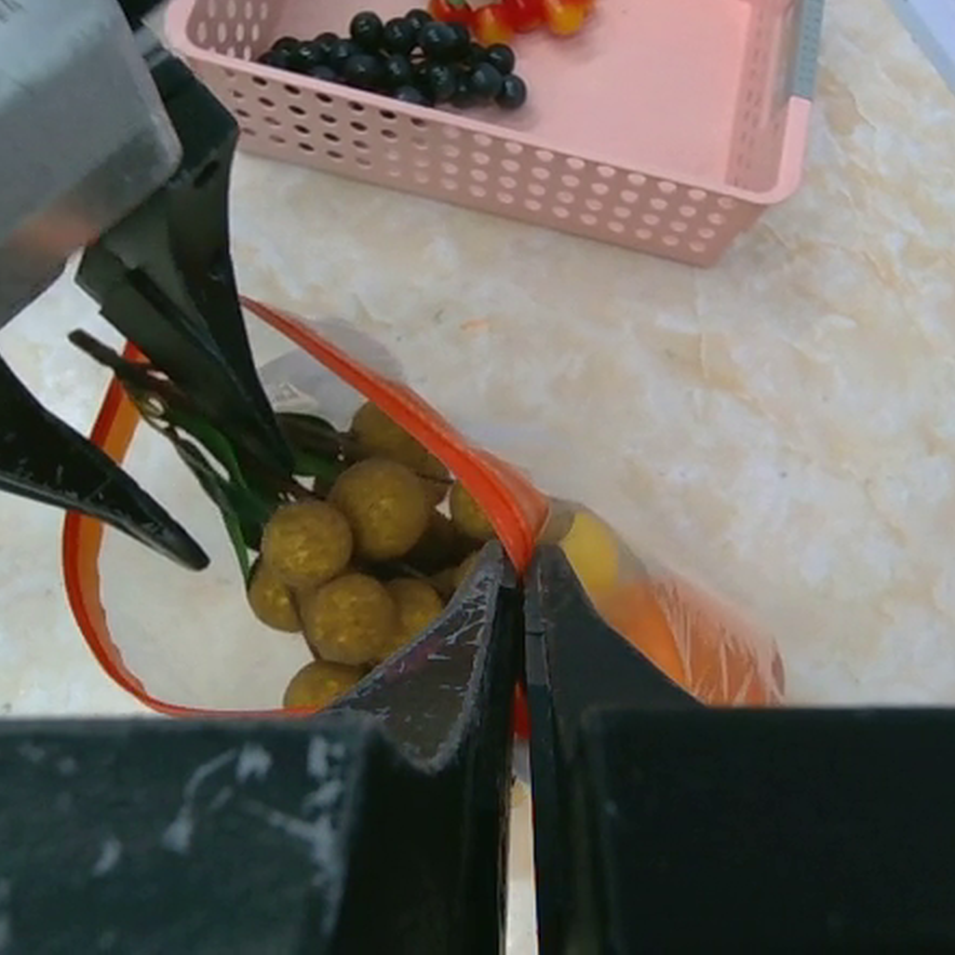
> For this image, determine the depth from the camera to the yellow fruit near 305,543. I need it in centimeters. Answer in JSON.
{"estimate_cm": 21.8}
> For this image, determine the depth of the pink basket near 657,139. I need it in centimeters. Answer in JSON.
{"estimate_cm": 48.4}
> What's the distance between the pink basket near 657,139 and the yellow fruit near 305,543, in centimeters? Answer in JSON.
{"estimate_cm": 35.6}
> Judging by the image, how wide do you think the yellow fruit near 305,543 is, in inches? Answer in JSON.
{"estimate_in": 0.9}
